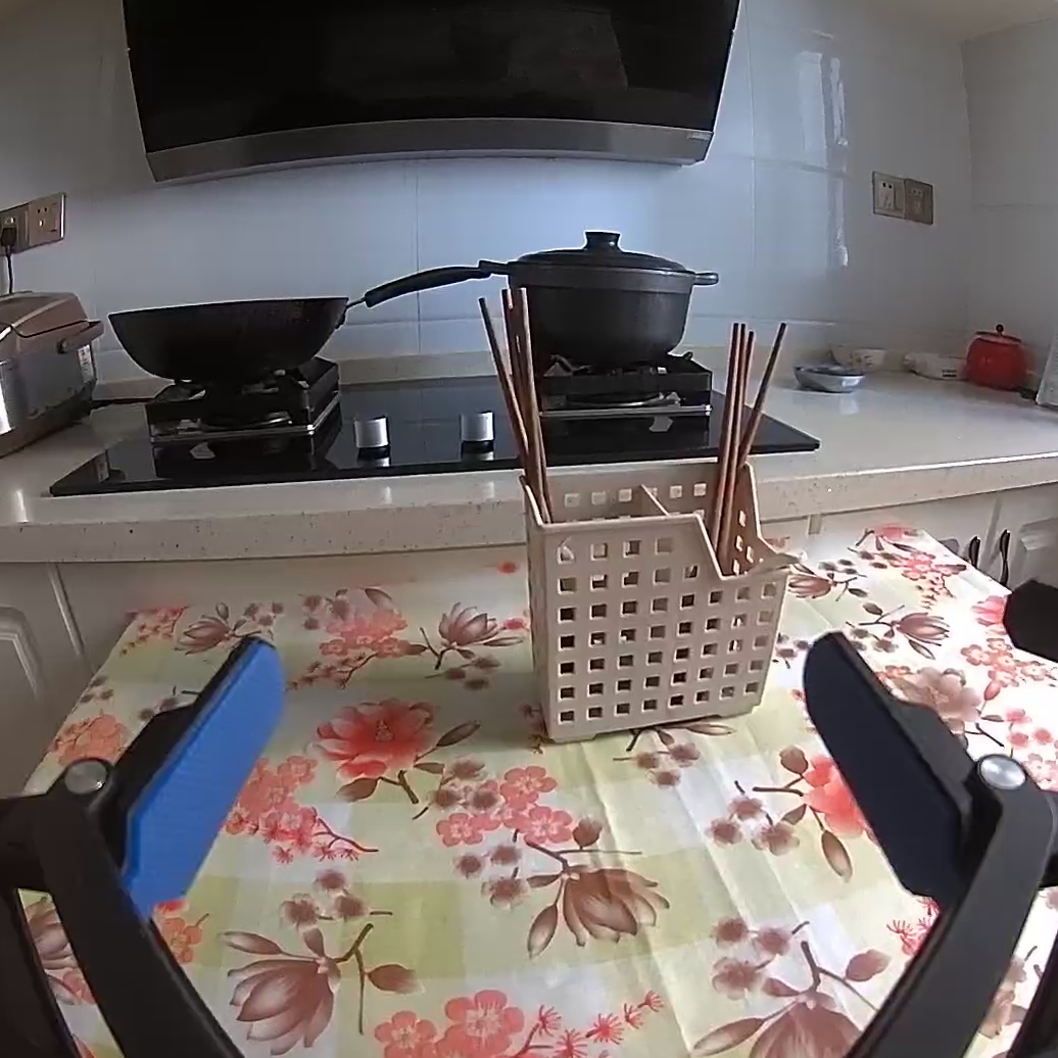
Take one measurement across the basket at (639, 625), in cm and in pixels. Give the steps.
True span ≈ 16.0 cm
Edge pixels: (652, 468), (674, 721)
Span in pixels = sqrt((674 - 652)^2 + (721 - 468)^2) = 254 px
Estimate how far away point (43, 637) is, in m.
0.486
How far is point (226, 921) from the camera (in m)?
0.214
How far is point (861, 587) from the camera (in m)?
0.522
